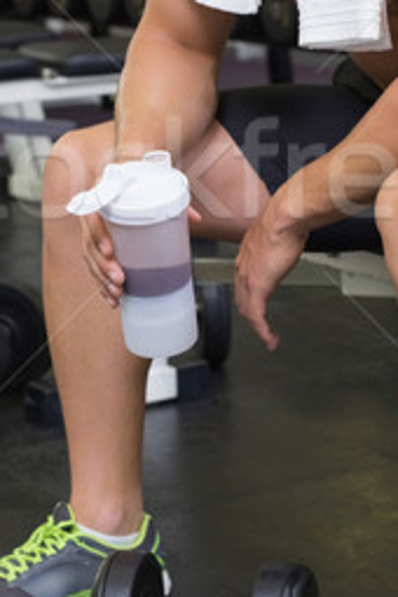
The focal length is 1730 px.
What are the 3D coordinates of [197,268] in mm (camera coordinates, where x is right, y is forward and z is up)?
(-1, 1638, 29)

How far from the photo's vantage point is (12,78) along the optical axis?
10.1ft

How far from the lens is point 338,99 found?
1.68 metres

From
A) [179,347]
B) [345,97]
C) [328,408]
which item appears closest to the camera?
[179,347]

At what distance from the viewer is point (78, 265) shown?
156cm

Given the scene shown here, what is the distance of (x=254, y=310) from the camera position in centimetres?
147

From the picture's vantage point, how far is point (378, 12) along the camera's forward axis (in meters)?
1.44

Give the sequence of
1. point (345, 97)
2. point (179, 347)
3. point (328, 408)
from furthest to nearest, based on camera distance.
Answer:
point (328, 408) > point (345, 97) > point (179, 347)

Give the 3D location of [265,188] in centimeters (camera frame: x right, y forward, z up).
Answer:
(6, 161, 10)

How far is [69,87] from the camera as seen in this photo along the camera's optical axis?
10.2 feet

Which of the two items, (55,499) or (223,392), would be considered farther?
(223,392)

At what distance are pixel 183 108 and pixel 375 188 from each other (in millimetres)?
227

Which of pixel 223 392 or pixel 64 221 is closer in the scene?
pixel 64 221

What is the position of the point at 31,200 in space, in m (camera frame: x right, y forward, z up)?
(-0.35, 3.59, 0.20)

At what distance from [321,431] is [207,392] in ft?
0.75

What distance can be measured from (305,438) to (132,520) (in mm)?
530

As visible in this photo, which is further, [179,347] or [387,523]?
[387,523]

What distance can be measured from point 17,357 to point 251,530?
1.93ft

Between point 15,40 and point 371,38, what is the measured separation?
2.06 metres

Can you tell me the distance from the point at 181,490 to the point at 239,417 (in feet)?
0.93

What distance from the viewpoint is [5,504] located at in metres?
1.92

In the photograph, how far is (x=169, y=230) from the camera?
4.48 ft

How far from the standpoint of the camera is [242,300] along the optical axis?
148 cm
